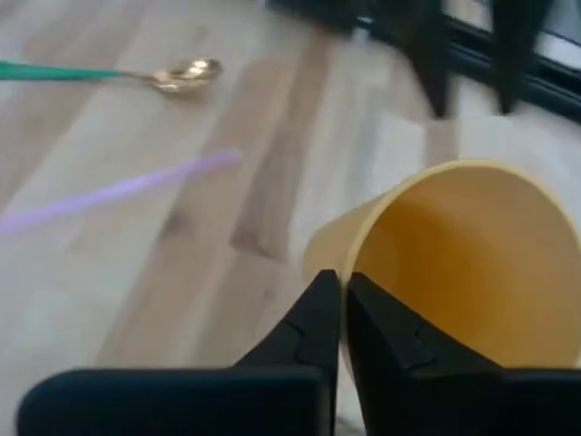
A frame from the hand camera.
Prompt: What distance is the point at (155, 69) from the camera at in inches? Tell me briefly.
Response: 13.2 inches.

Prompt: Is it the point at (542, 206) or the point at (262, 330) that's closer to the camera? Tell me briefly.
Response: Going with the point at (542, 206).

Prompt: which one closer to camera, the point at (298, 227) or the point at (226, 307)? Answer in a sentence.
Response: The point at (226, 307) is closest.

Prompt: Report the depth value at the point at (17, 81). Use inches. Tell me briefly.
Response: 11.7 inches.

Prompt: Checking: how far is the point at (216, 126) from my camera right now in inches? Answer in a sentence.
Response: The depth is 12.5 inches.

